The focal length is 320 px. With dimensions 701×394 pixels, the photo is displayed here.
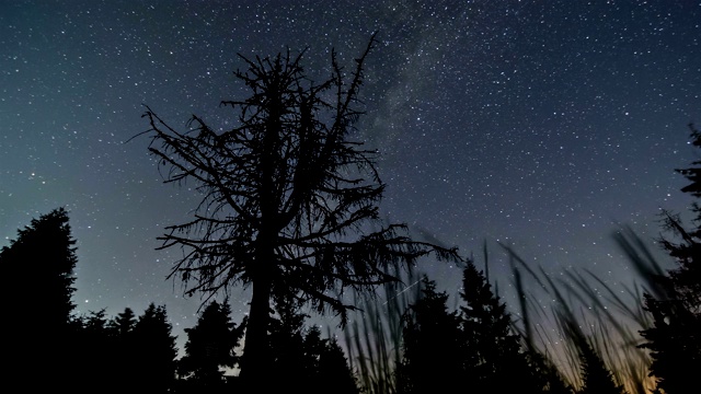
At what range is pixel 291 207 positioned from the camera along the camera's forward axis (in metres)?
5.30

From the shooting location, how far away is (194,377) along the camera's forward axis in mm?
22203

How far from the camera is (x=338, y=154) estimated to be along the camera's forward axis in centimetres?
588

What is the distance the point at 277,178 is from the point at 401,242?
230cm

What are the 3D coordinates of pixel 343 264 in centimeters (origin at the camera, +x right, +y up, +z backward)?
(-11, -108, -513)

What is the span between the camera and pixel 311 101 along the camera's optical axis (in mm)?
5367

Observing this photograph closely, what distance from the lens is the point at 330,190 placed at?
575 centimetres

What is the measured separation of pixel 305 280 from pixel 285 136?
2448 millimetres

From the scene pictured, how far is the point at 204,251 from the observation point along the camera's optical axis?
4707mm

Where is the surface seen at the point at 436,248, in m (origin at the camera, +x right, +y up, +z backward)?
(1.41, -0.85, -5.25)

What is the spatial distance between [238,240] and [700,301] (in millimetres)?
22546

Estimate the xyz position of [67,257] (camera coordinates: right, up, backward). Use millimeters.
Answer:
(-14784, -3174, -16703)

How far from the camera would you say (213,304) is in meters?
25.1

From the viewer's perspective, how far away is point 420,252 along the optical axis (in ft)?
17.1

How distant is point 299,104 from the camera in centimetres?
525
